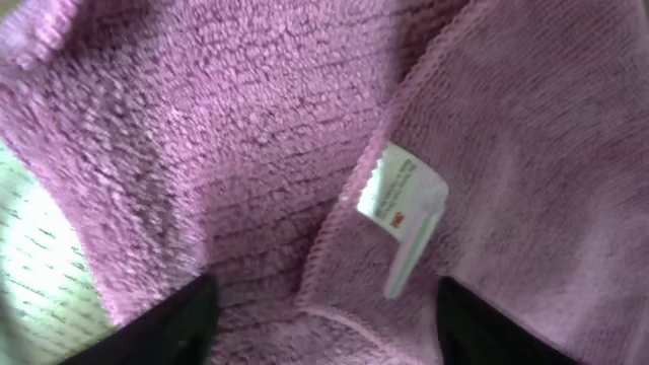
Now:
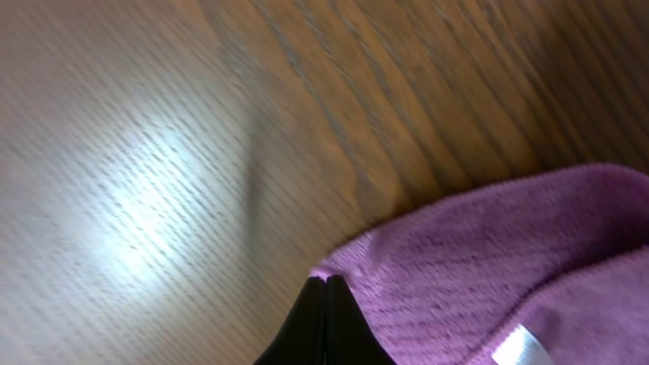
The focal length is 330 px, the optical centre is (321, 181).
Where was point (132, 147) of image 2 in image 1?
out of view
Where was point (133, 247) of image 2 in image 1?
out of view
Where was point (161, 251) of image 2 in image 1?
out of view
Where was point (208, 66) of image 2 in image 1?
out of view
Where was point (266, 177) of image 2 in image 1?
out of view
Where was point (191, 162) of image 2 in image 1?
out of view
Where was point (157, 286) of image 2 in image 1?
out of view
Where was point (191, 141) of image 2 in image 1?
out of view
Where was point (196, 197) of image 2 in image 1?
out of view
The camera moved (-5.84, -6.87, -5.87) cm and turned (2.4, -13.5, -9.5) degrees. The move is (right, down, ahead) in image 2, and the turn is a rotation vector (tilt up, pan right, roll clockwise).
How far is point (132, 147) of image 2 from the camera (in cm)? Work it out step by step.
Same point in image 1: out of view, so can't triangulate
Depth by eye: about 14.3 cm
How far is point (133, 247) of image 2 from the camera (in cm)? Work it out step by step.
Same point in image 1: out of view, so can't triangulate
Depth by eye: about 15.1 cm
